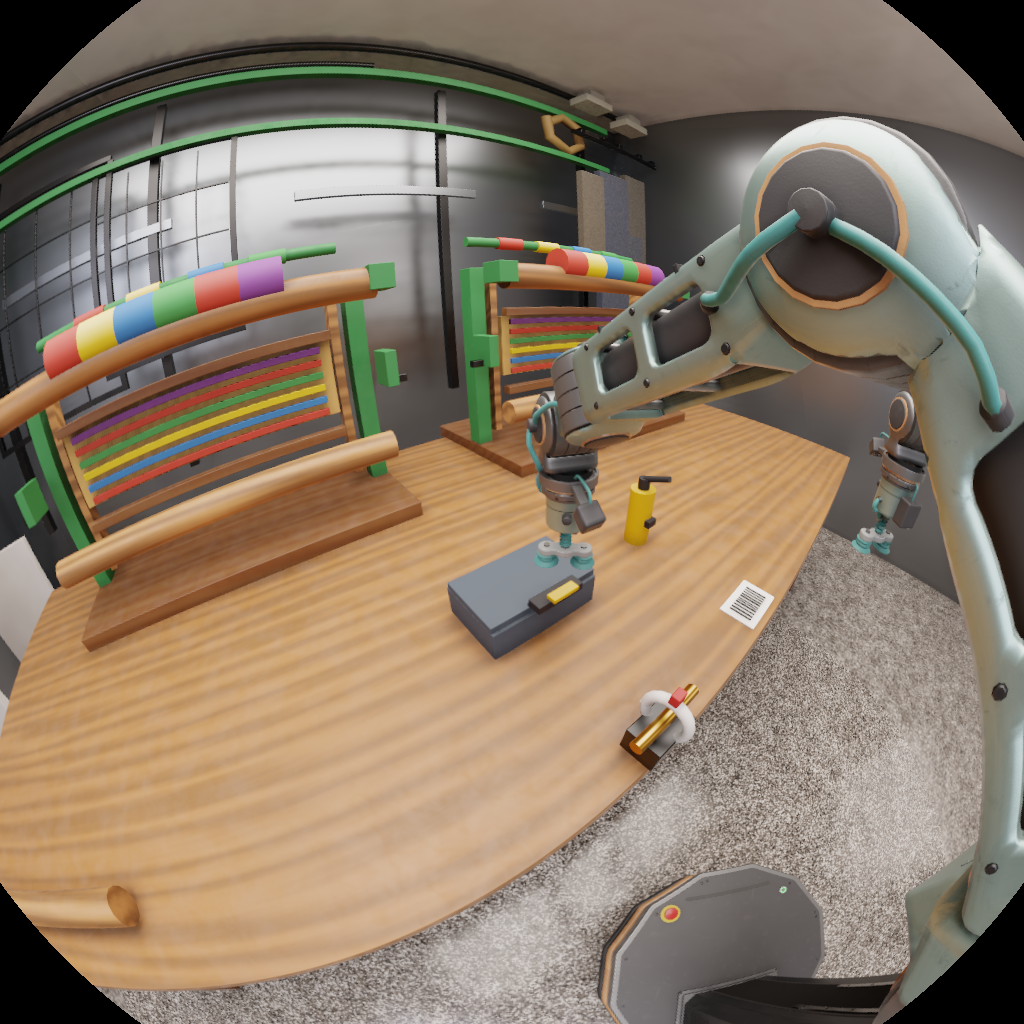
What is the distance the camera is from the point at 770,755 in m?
0.95

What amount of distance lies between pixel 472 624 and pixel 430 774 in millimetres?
252

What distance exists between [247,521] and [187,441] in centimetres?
28.9

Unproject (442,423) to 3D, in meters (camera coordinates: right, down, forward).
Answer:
(-0.461, -0.586, 2.451)

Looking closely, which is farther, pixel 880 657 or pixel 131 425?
pixel 880 657

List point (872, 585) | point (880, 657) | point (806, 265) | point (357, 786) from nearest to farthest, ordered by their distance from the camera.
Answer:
point (806, 265)
point (357, 786)
point (880, 657)
point (872, 585)

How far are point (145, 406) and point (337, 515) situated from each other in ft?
1.93

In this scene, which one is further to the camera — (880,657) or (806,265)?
(880,657)

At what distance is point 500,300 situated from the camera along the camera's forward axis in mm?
2300

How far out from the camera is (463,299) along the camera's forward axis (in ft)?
3.43

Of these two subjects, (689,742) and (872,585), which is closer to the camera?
(689,742)

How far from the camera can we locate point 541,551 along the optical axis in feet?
1.59

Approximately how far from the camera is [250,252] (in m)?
1.29

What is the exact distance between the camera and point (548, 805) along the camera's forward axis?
14.49 inches

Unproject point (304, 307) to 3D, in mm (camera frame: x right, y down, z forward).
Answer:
(-429, -423, 628)

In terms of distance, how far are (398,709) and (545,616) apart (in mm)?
277

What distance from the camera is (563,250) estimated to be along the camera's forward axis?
0.92m

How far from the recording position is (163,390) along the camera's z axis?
1.912ft

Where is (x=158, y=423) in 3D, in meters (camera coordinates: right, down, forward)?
(-0.852, -0.213, 0.620)

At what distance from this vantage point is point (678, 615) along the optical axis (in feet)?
2.07

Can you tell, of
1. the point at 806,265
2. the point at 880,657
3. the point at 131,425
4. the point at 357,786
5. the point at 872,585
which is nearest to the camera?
the point at 806,265

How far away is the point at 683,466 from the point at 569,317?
0.66 metres

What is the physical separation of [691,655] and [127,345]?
1.17 metres
